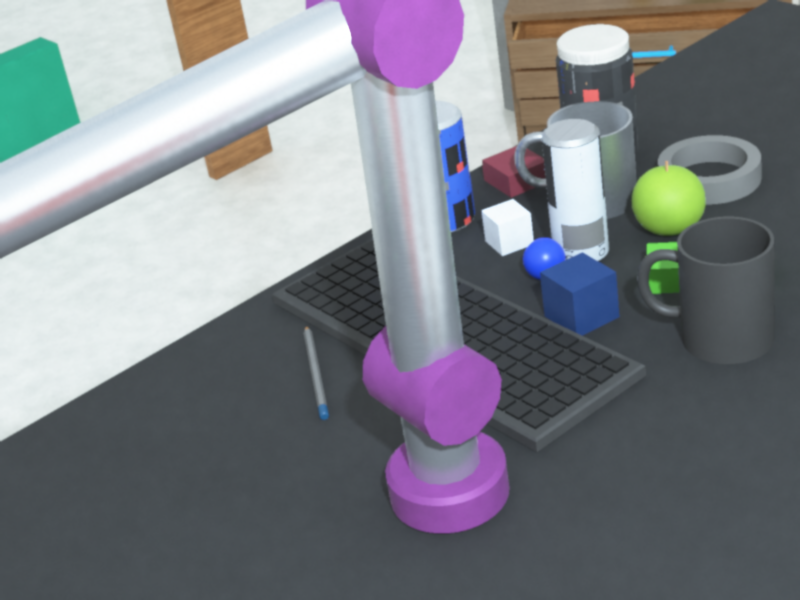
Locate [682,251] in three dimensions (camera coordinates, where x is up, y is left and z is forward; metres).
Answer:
(0.040, -0.232, 1.192)

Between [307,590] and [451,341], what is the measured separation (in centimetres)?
21.4

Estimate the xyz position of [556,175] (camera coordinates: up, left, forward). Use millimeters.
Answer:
(114, -143, 1328)

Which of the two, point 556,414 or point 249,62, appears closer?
point 249,62

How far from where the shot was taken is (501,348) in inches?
49.40

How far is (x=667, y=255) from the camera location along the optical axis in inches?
47.96

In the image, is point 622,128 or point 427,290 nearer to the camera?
point 427,290

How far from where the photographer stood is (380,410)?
1.234 m

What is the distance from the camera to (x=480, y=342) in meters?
1.272

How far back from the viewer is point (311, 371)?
4.229ft

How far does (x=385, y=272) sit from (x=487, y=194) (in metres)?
0.544

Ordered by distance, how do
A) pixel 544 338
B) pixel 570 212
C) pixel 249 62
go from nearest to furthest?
pixel 249 62 → pixel 544 338 → pixel 570 212

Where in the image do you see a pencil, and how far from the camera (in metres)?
(316, 374), 1.279 metres

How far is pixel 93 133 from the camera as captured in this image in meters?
0.897

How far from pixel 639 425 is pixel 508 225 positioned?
0.306 metres

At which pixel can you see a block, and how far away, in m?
(507,227), 1.404 m

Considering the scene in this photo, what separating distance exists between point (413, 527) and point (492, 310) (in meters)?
0.279

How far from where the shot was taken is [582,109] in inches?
57.86

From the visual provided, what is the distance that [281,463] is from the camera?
3.912ft
